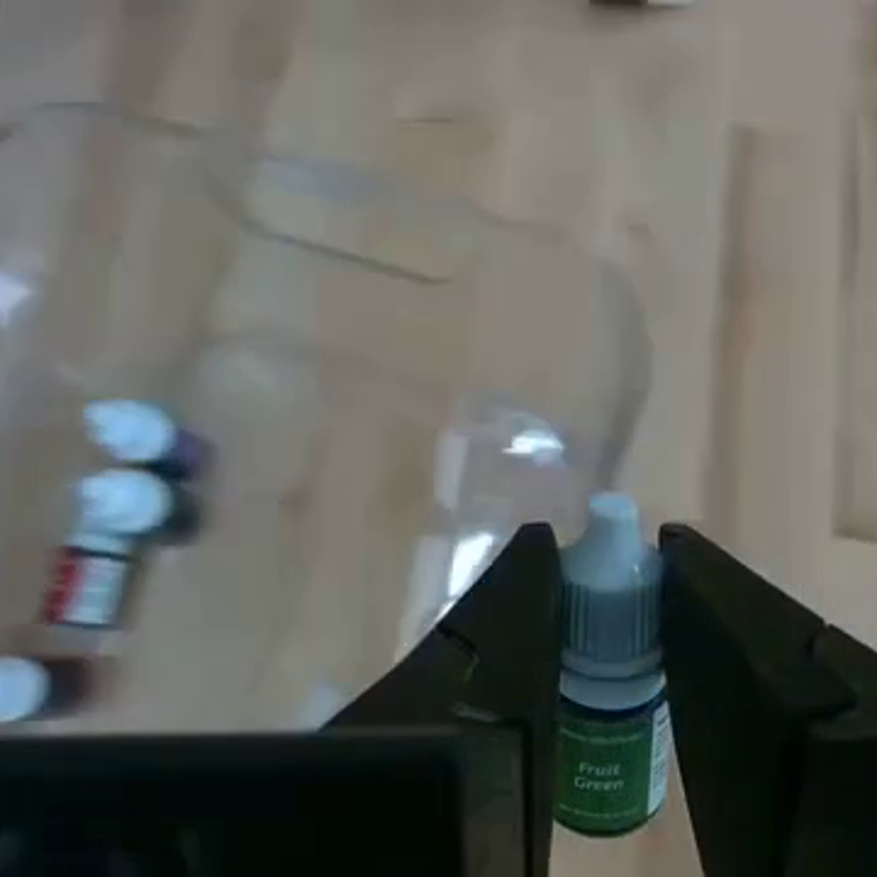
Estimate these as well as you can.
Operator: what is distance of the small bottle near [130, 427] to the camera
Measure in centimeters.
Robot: 22.9
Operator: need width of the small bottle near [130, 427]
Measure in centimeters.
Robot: 1.8
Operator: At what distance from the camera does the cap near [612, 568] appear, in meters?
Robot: 0.095
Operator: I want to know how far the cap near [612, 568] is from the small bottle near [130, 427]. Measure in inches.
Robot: 7.4
